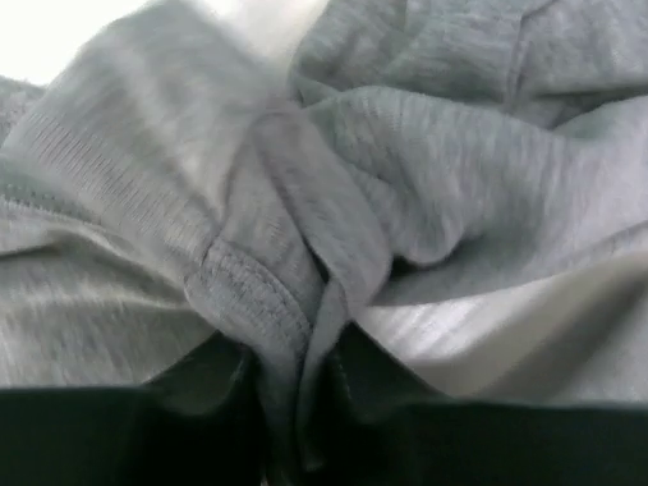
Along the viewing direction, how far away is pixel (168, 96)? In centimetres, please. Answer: 10.5 centimetres
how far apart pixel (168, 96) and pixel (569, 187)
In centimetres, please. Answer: 9.6 centimetres
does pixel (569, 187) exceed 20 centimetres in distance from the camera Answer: no
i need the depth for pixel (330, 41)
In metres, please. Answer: 0.144 metres
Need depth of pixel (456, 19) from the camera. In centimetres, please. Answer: 13.7 centimetres
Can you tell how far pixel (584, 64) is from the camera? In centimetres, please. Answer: 14.0 centimetres
